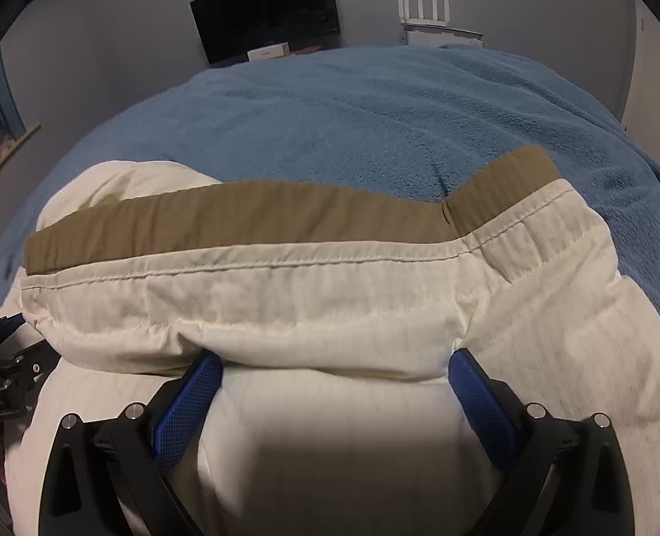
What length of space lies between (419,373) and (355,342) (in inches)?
1.20

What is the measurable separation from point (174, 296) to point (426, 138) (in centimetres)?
22.9

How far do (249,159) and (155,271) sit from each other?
16.9cm

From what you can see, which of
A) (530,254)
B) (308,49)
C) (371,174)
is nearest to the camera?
(530,254)

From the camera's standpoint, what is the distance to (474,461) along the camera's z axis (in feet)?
0.249

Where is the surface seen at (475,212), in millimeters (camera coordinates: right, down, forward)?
(78, -31, 132)

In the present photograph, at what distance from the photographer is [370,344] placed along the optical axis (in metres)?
0.105

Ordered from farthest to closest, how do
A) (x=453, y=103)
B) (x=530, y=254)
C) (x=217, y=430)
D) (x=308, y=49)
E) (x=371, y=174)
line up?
1. (x=308, y=49)
2. (x=453, y=103)
3. (x=371, y=174)
4. (x=530, y=254)
5. (x=217, y=430)

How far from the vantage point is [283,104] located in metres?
0.304

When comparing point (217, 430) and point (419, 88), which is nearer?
point (217, 430)

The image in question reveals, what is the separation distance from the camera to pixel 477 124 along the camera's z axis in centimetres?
22.3

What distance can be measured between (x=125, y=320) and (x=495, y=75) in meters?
0.523

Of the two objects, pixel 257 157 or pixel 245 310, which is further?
pixel 257 157

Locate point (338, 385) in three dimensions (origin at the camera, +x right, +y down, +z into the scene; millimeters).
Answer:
(3, 47, 103)

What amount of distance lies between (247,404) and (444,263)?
107 millimetres

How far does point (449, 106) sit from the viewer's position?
9.78 inches

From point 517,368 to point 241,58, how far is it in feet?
5.386

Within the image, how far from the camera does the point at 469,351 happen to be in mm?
99

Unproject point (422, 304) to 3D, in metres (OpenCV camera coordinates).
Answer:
(0.040, 0.015, 0.113)

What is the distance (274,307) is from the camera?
110mm

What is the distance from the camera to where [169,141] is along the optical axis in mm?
327

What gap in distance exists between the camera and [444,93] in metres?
0.268
